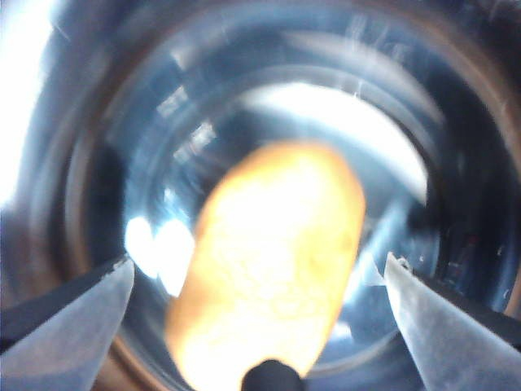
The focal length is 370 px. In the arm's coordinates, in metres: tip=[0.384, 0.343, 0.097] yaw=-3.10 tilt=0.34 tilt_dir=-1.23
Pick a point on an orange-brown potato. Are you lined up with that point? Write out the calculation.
Orange-brown potato: at (269, 265)
Where the gripper would land: (266, 265)
Error right in the image: about 0.003 m
Error up in the image: about 0.007 m
Image right, in the arm's axes = (cos(yaw), sin(yaw)) = (cos(-3.10), sin(-3.10)) = (-0.999, -0.042)
Image up, in the arm's axes = (-sin(yaw), cos(yaw)) = (0.042, -0.999)
Move = error right * image right + error up * image up = 0.003 * (-0.999, -0.042) + 0.007 * (0.042, -0.999) = (-0.003, -0.007) m
Goal = tip + move = (0.384, 0.343) + (-0.003, -0.007) = (0.381, 0.336) m
Length of the move = sqrt((-0.003)^2 + (-0.007)^2) = 0.008 m
Lined up (within 0.02 m)? 0.008 < 0.02, so yes
